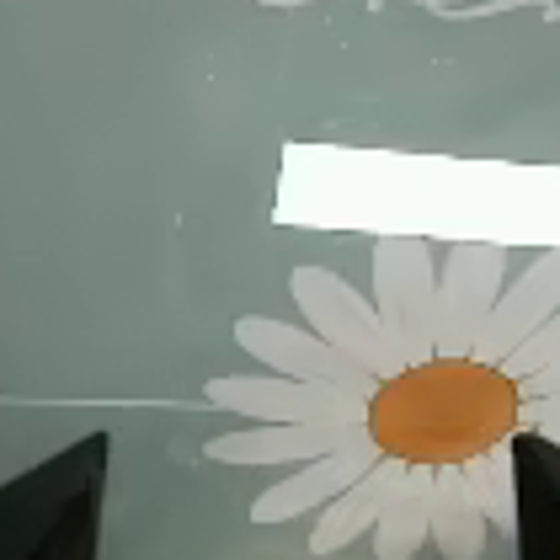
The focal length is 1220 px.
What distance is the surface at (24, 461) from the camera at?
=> 330 mm
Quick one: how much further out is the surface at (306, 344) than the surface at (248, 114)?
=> 43 mm
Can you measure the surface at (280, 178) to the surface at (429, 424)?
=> 89 mm
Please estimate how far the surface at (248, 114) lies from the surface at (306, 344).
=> 68 mm
